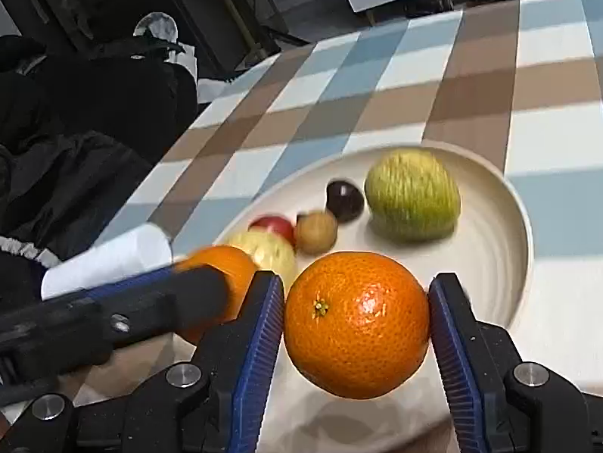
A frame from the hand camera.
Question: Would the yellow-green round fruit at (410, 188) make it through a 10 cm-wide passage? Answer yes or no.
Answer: yes

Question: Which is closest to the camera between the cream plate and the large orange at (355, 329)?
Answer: the large orange

